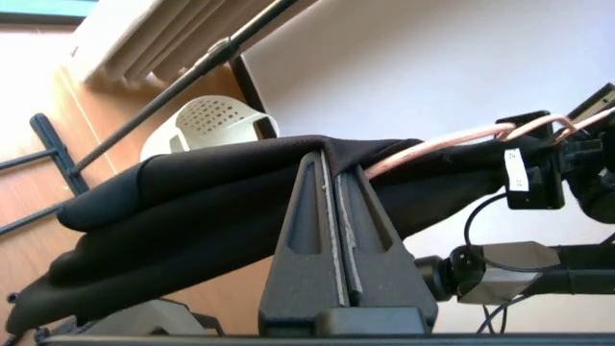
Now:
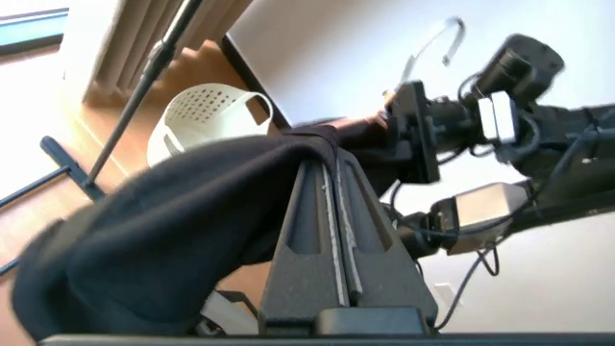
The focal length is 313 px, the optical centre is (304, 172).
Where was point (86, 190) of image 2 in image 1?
[69, 180]
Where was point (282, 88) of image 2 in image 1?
[286, 116]
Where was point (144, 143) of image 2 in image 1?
[140, 143]
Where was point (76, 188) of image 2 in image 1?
[58, 175]
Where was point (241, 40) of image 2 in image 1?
[255, 63]
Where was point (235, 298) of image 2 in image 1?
[208, 323]
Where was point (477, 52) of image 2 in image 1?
[478, 117]
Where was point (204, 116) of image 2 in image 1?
[206, 128]
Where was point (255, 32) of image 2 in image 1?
[270, 58]
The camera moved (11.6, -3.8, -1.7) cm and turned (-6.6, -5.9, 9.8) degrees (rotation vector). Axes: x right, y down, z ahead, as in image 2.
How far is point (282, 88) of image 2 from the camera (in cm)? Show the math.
Match in image 1: (286, 116)
Lens distortion: small
Without the rotation = (286, 116) rotated by (6.6, 5.9, -9.8) degrees = (305, 79)
Shift in x = 305 - 282 = 23 px
Pixels from centre = 305 - 304 = 1 px
Depth = (focal length * move right - pixels from centre * move ahead) / shift = (313 * 11.6 - 1 * (-1.7)) / 23 = (3630.8 - (-1.7)) / 23 = 3632.5 / 23 = 157.9 cm
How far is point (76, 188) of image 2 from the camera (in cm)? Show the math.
Match in image 1: (58, 175)
Lens distortion: small
Without the rotation = (58, 175) rotated by (6.6, 5.9, -9.8) degrees = (107, 176)
Shift in x = 107 - 76 = 31 px
Pixels from centre = 107 - 304 = -197 px
Depth = (focal length * move right - pixels from centre * move ahead) / shift = (313 * 11.6 - (-197) * (-1.7)) / 31 = (3630.8 - 334.9) / 31 = 3295.9 / 31 = 106.3 cm
